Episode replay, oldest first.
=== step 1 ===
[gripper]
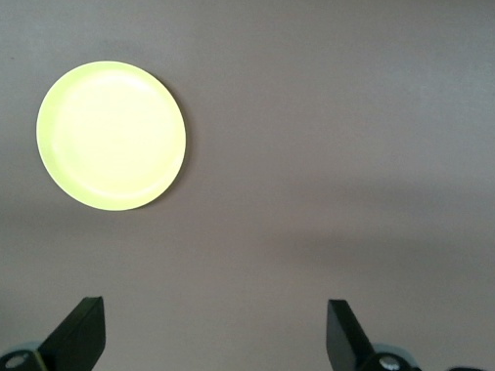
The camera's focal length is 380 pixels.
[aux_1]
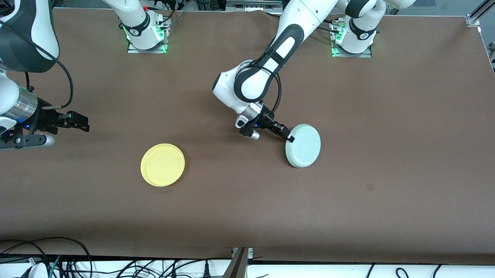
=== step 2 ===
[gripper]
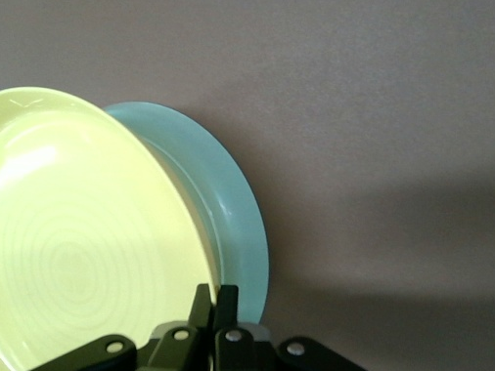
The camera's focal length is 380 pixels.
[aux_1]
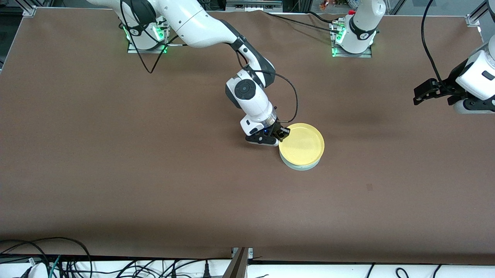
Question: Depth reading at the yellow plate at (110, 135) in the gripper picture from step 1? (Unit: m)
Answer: ~0.475 meters

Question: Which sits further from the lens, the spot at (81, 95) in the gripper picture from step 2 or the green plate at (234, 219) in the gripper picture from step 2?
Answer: The spot at (81, 95) in the gripper picture from step 2

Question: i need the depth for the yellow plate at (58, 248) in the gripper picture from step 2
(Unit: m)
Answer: ~0.210 meters

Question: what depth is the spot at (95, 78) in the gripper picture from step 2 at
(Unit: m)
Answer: ~0.246 meters

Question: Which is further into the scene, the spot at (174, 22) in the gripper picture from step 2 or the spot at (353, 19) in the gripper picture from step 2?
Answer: The spot at (174, 22) in the gripper picture from step 2

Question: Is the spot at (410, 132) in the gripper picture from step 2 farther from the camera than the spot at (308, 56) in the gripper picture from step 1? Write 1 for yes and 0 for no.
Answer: 0

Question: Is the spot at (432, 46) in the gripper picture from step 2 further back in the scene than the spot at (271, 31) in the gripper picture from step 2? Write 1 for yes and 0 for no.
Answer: 0

